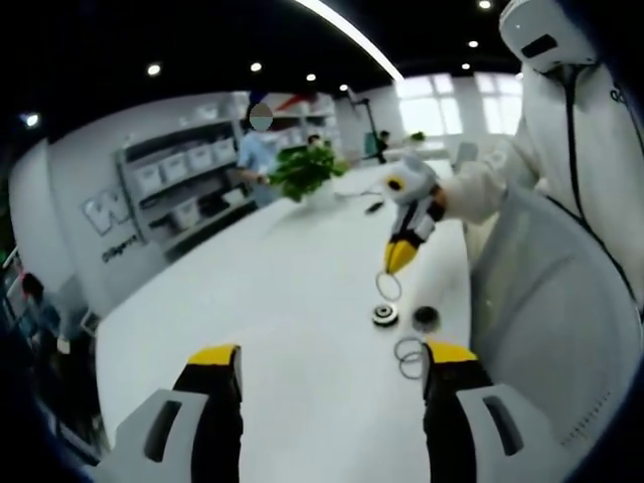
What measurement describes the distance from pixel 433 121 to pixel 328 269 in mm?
4890

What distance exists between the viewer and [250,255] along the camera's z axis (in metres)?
0.71

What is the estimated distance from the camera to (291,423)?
19.6 centimetres

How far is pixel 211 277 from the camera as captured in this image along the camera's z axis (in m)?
0.63

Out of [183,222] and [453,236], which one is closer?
[453,236]

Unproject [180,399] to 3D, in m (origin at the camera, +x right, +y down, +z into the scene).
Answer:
(-0.054, 0.057, 0.049)

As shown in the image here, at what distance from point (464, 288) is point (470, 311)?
0.188ft

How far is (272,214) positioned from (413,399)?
3.615 ft

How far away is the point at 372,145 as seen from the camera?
1.97 metres

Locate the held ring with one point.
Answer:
(389, 287)

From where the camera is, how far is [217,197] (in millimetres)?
2384

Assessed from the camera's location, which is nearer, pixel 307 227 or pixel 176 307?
pixel 176 307

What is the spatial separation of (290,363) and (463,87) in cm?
544.9

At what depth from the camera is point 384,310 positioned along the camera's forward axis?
0.32 metres

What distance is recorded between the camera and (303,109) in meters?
3.18

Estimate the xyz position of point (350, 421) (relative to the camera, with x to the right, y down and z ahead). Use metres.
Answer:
(0.026, 0.203, 0.187)

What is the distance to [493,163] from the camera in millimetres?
277

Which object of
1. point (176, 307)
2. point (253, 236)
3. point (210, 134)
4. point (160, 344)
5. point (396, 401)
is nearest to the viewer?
point (396, 401)
